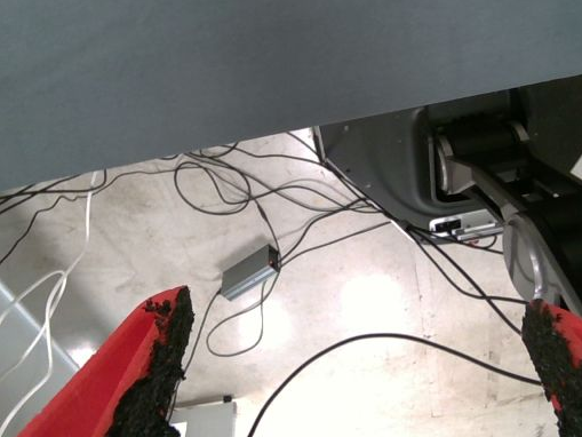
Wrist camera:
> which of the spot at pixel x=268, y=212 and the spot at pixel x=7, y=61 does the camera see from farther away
spot at pixel x=268, y=212
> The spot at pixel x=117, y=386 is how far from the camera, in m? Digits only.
0.070
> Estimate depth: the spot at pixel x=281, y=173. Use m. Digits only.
1.387
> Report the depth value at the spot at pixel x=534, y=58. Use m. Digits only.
0.216
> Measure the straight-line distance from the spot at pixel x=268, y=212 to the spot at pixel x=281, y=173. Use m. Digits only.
0.160
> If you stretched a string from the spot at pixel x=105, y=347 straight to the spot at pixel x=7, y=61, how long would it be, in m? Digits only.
0.190
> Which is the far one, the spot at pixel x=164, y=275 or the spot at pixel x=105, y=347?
spot at pixel x=164, y=275
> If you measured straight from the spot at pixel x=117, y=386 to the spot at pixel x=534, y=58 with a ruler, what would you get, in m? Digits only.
0.235
